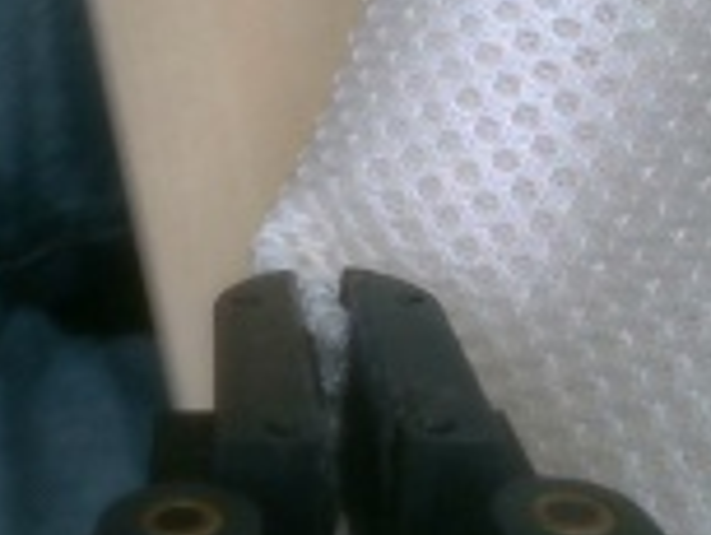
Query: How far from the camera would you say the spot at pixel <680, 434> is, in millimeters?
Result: 107 millimeters
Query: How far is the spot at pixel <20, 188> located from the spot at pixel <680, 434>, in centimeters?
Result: 18.0 centimeters
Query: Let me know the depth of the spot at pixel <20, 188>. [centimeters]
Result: 24.1 centimeters
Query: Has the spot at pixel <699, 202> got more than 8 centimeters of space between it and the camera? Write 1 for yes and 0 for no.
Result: 1
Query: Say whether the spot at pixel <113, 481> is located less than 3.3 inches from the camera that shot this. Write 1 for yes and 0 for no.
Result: 0
